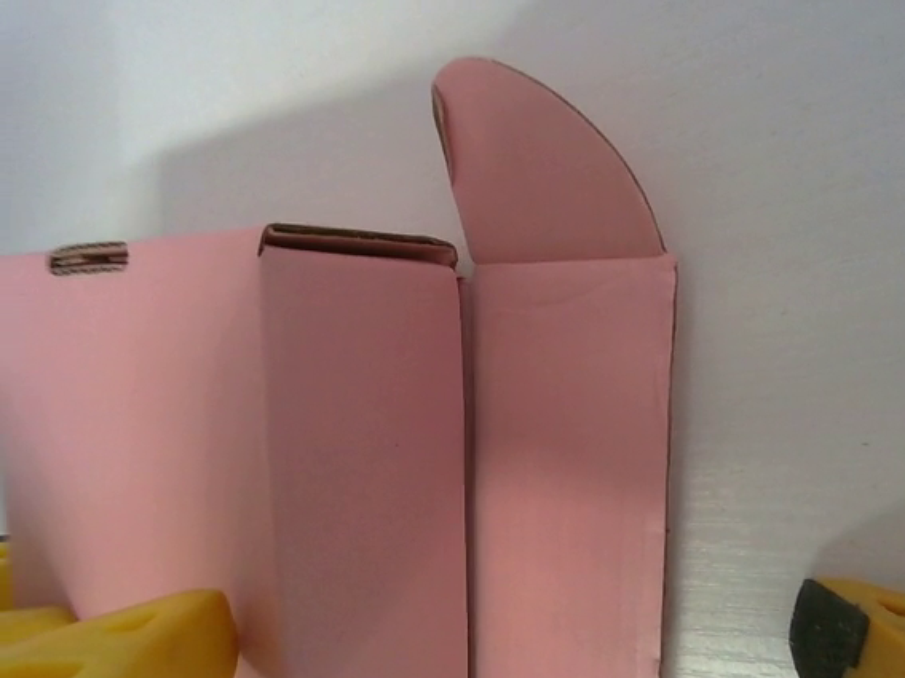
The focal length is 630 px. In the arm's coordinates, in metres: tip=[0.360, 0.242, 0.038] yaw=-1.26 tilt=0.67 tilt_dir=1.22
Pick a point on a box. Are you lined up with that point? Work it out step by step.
Box: at (359, 480)
Where the gripper would land, going straight down: (577, 578)
Offset right in the picture ≈ -0.023 m
Offset up in the picture ≈ 0.020 m
Picture right, in the arm's axes = (cos(yaw), sin(yaw)) = (cos(-1.26), sin(-1.26)) = (0.306, -0.952)
Picture up, in the arm's axes = (-sin(yaw), cos(yaw)) = (0.952, 0.306)
Move = offset right × picture right + offset up × picture up = -0.023 × (0.306, -0.952) + 0.020 × (0.952, 0.306) = (0.012, 0.028) m
Goal = tip + move = (0.360, 0.242) + (0.012, 0.028) = (0.372, 0.270) m
Length of the move = √(0.012² + 0.028²) = 0.030 m
Lined up (within 0.02 m)? 0.030 ≥ 0.02, so no
